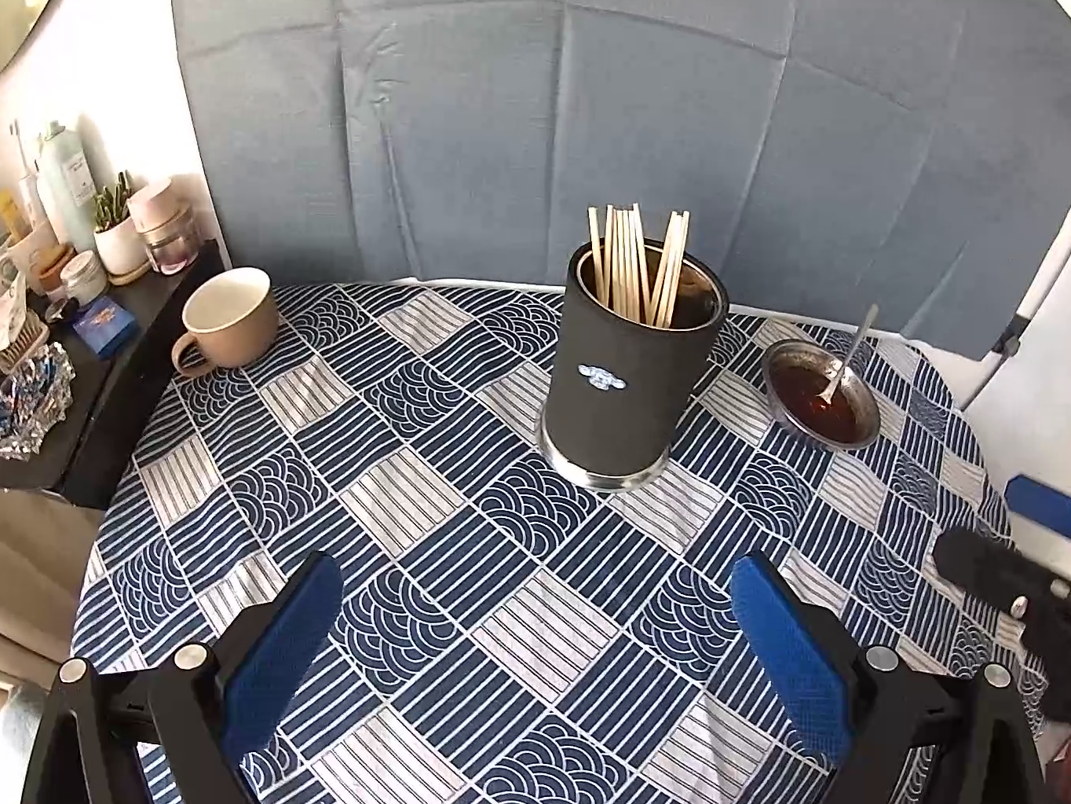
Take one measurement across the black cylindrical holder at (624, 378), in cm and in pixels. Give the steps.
Physical size ≈ 9.6 cm
Edges: (555, 357), (695, 382)
Size in pixels = √((695 - 555)² + (382 - 357)²) = 142 px
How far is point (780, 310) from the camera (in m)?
0.54
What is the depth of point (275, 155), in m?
0.39
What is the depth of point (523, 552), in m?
0.34
